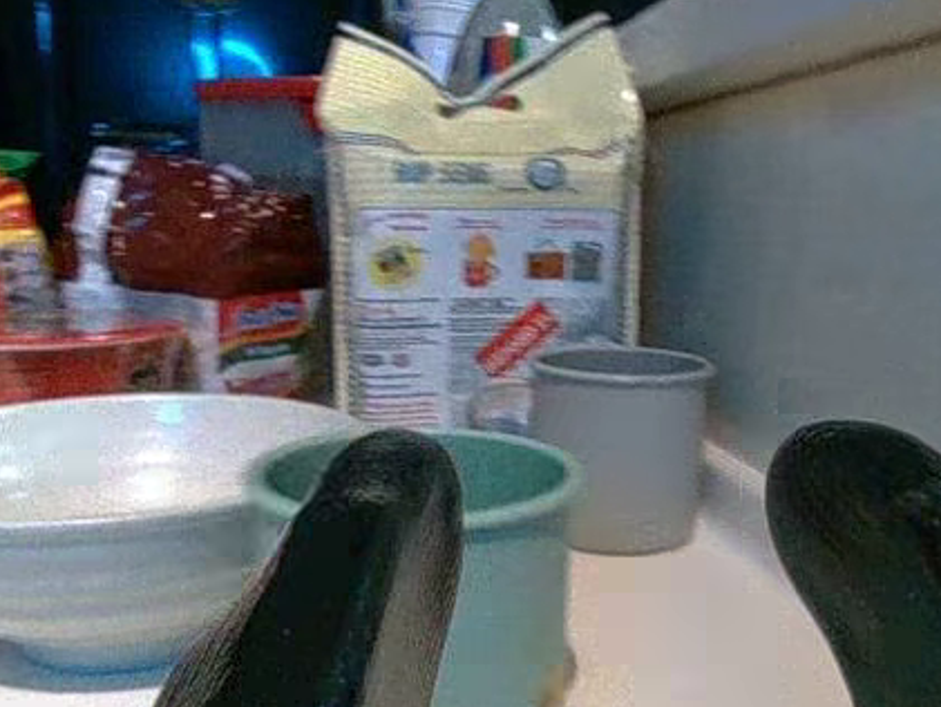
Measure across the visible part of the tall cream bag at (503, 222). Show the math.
Physical span ≈ 14.9 cm
Edges: (331, 229), (635, 218)
Span in pixels = √((635 - 331)² + (229 - 218)²) = 304 px
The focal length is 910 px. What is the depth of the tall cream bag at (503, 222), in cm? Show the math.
Distance = focal length · physical span / span in pixels = 910 · 14.9 / 304 = 44.6 cm
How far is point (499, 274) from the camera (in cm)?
44.4
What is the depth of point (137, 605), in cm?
25.4
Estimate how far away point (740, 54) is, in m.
0.348
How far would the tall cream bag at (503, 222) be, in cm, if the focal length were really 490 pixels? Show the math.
Distance = focal length · physical span / span in pixels = 490 · 14.9 / 304 = 24.0 cm
